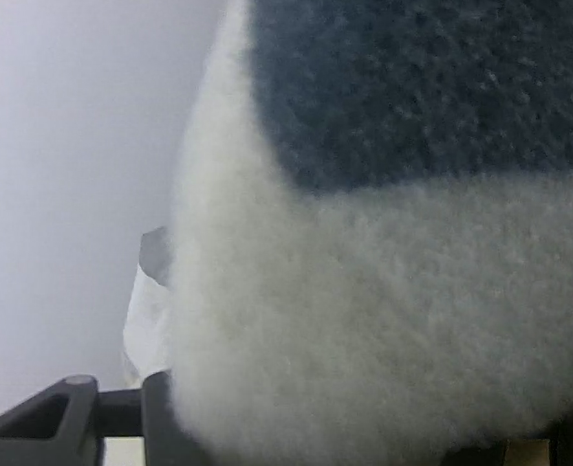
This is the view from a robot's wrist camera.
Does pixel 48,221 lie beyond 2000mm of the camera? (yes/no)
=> No
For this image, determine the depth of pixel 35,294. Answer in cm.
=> 121.8cm
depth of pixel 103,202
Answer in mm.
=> 1158mm
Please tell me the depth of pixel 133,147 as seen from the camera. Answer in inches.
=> 44.1in
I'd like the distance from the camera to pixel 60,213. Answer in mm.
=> 1146mm
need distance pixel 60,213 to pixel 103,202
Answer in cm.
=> 12.3cm
